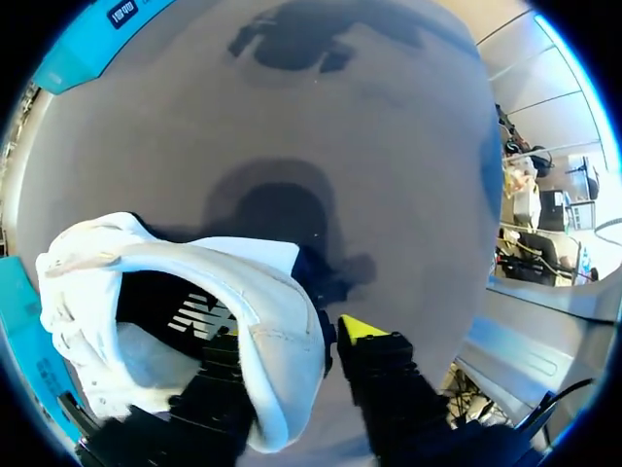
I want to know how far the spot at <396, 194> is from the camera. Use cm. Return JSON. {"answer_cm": 16.7}
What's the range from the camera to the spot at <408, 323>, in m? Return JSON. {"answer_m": 0.177}
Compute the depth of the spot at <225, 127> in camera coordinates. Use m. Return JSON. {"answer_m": 0.144}
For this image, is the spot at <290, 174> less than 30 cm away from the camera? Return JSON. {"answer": true}
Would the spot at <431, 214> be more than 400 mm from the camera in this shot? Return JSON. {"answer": false}
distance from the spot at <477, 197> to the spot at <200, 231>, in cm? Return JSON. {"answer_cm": 29.6}
